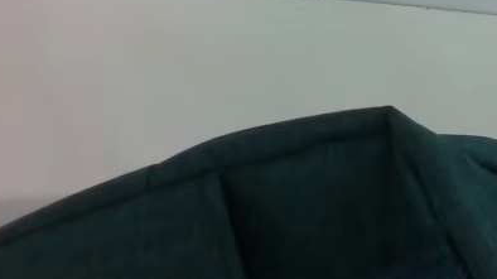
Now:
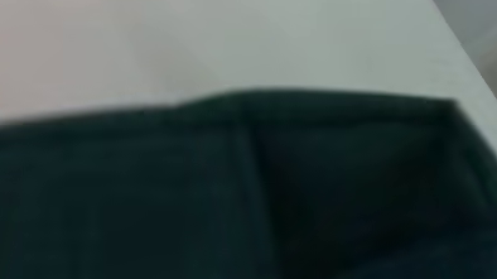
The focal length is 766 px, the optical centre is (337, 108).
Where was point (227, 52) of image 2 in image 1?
[451, 75]
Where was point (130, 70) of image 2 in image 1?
[376, 81]
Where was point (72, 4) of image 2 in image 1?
[335, 24]
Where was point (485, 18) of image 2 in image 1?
out of view
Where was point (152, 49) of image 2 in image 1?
[392, 66]
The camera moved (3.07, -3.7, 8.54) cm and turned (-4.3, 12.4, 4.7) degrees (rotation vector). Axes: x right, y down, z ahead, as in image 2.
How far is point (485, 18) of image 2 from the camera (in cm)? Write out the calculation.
Match in image 1: out of view, so can't triangulate
Depth ≈ 124.1 cm
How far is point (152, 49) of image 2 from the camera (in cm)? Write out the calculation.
Match in image 1: (392, 66)
Lens distortion: small
With the camera's turn undone = (392, 66) rotated by (4.3, -12.4, -4.7) degrees = (219, 10)
Disparity in x = 219 − 152 = 67 px
Pixels from centre = 219 − 337 = -118 px
Depth = (focal length × move right − pixels from centre × move ahead) / disparity = (766 × 3.07 − (-118) × 8.54) / 67 = (2351.62 − (-1007.72)) / 67 = 3359.34 / 67 = 50.1 cm
